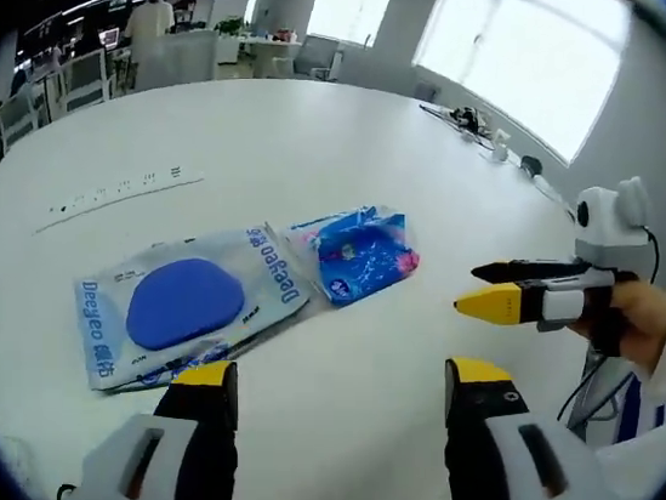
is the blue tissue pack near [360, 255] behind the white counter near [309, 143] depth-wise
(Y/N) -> N
